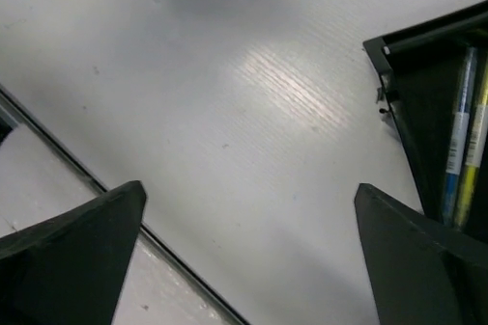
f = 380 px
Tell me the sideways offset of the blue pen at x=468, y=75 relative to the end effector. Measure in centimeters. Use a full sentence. The lateral shift required before the jaws line up with the blue pen at x=468, y=75 is 16.7cm right.
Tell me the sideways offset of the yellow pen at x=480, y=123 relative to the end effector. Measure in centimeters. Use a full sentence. The lateral shift required before the jaws line up with the yellow pen at x=480, y=123 is 17.3cm right.
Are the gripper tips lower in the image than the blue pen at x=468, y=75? Yes.
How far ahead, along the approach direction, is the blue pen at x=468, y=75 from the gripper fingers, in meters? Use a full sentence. The forward offset of the blue pen at x=468, y=75 from the gripper's fingertips along the gripper's axis is 0.152m.
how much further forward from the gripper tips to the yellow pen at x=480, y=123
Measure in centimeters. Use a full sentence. Ignoring sideways offset, the yellow pen at x=480, y=123 is ahead of the fingertips along the approach axis by 11.8cm.
